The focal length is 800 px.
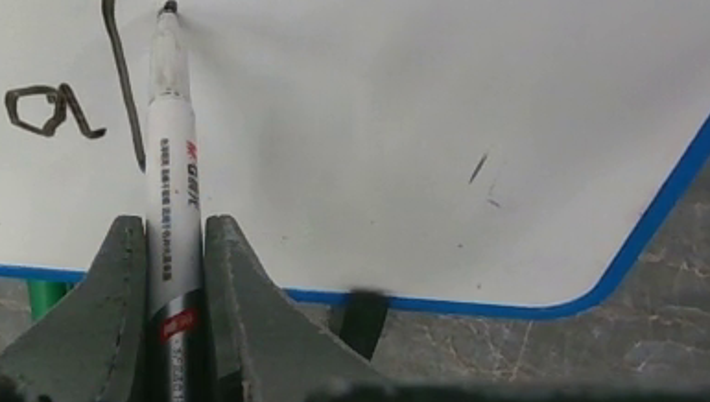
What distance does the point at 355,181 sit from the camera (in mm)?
222

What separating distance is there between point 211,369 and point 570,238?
162 millimetres

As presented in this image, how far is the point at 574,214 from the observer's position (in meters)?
0.237

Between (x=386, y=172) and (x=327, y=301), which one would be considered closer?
(x=386, y=172)

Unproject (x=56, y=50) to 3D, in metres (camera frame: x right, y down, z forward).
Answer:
(-0.070, -0.035, 0.177)

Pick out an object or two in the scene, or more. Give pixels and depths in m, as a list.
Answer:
- white marker [172, 168]: 0.140 m

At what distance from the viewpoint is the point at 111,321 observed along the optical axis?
0.091 m

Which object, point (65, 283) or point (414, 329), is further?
point (414, 329)

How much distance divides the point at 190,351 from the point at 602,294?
183 mm

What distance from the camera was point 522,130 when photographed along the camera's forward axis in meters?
0.209

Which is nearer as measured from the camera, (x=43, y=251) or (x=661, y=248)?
(x=43, y=251)

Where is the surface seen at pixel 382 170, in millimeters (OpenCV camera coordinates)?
(6, -8, 219)

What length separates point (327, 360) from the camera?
8.4 cm

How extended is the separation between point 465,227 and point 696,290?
118 mm

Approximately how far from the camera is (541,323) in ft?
1.006

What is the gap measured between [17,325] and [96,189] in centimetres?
8.5

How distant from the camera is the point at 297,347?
0.287 feet

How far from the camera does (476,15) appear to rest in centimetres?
17.9
